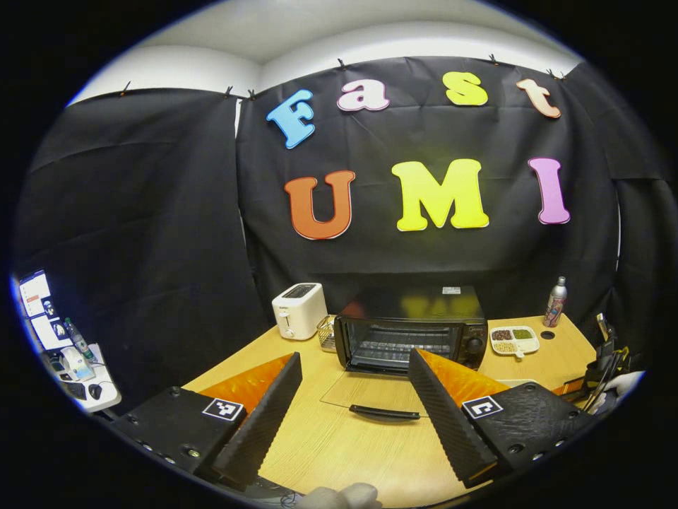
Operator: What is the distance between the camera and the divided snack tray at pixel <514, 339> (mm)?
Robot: 427
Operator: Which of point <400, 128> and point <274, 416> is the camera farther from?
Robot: point <400, 128>
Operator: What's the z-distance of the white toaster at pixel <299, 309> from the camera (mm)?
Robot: 635
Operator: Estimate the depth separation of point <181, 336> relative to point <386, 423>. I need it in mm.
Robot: 354
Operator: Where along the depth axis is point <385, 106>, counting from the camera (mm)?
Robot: 696
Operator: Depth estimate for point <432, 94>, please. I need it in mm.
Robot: 619
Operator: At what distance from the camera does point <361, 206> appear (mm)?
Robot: 800
